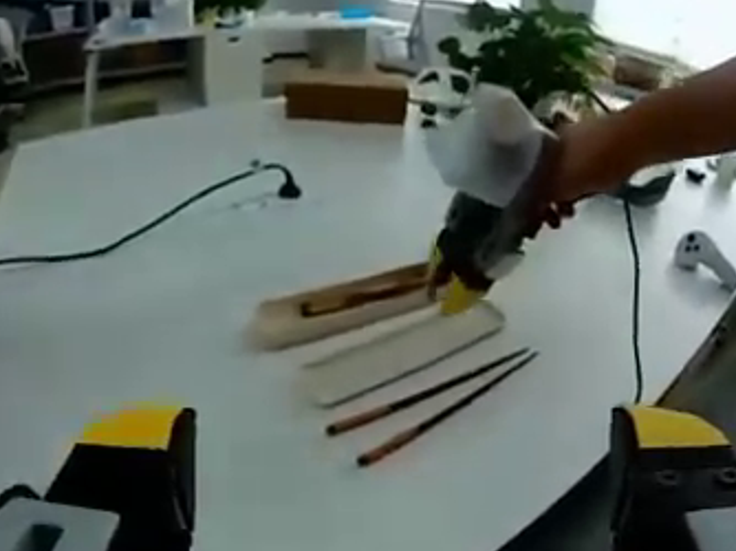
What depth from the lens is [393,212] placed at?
71.5 cm

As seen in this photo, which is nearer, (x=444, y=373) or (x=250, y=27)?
(x=444, y=373)

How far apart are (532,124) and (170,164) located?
2.456 ft

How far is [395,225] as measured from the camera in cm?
68.5

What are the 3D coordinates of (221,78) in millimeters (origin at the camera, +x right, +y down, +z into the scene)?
(-1010, -1267, 2806)

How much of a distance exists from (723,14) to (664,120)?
2498mm

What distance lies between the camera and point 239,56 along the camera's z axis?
277.5 cm

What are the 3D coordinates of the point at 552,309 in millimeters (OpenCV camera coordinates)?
(220, 46, 534)

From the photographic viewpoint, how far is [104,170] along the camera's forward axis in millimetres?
795

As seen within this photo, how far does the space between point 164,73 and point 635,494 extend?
17.480 feet

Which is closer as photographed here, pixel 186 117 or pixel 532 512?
pixel 532 512

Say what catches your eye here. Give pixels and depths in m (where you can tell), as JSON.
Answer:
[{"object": "round white table", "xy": [153, 325], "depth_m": 0.482}, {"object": "black cable", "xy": [137, 236]}, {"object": "wooden spoon", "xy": [355, 298], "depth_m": 0.526}, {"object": "flat lid", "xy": [406, 353], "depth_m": 0.472}]

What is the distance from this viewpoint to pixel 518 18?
965 mm

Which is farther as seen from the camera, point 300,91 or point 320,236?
point 300,91

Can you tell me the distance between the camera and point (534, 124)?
0.285 meters

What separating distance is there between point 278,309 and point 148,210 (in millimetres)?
345

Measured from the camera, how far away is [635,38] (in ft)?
7.146

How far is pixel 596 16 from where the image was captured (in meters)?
2.302
